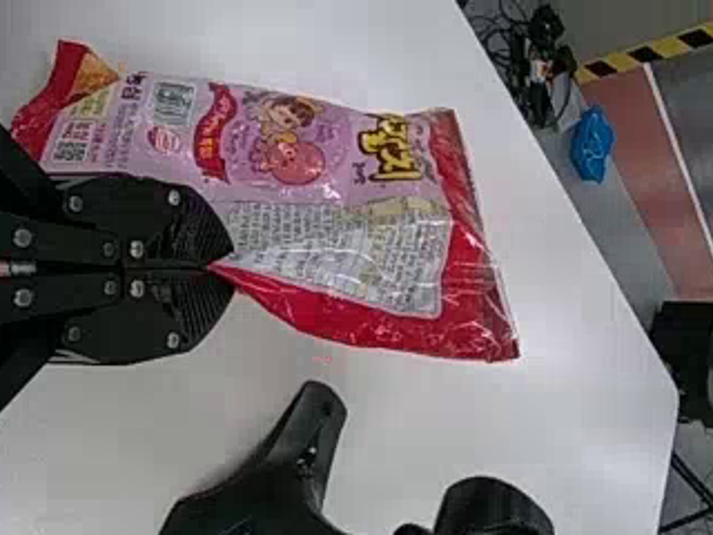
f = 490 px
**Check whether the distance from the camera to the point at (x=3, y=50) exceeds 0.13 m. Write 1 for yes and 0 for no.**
1

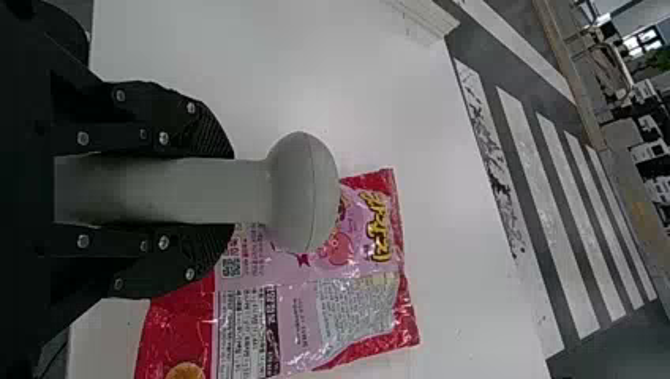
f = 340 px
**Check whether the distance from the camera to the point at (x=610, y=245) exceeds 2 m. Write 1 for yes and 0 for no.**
1

